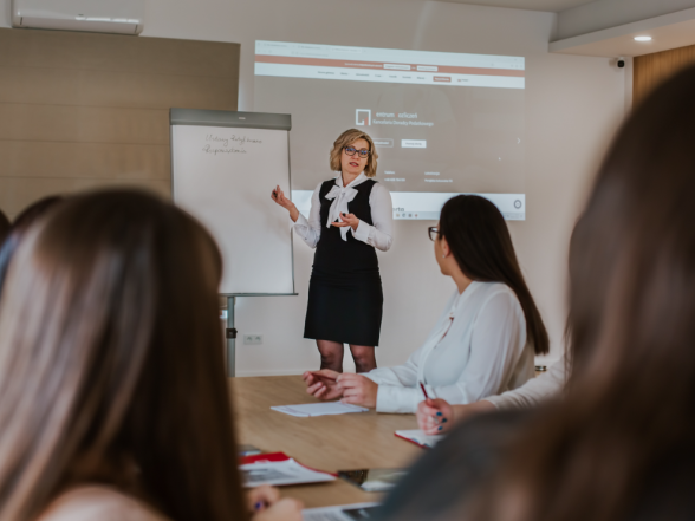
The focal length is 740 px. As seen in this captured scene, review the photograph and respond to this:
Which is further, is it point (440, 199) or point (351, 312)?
point (440, 199)

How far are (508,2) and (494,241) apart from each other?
13.5ft

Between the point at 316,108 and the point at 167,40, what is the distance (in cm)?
115

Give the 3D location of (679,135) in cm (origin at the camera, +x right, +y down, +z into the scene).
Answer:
(23, -9, 51)

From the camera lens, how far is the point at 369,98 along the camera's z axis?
5.62 metres

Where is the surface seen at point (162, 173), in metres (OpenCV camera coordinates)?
(-1.27, -0.60, 5.08)

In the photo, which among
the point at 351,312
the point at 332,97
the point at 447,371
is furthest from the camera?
the point at 332,97

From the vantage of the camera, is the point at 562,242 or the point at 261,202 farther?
the point at 562,242

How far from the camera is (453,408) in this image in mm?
2034

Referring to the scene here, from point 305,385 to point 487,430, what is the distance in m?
2.24

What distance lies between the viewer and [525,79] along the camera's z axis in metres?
6.12

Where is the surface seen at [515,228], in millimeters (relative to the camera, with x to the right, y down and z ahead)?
(1414, -268, 6199)

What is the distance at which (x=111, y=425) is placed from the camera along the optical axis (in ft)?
2.32

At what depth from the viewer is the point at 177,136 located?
14.9ft

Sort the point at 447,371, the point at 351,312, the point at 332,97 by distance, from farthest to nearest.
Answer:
the point at 332,97 → the point at 351,312 → the point at 447,371

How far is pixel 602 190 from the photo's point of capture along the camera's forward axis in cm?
52

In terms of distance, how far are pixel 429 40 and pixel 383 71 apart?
0.48 m

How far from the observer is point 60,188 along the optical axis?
493 centimetres

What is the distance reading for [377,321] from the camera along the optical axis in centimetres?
466

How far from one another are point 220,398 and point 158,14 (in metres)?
4.89

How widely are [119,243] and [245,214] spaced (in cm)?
400

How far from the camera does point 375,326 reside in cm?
467

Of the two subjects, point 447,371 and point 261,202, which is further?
point 261,202
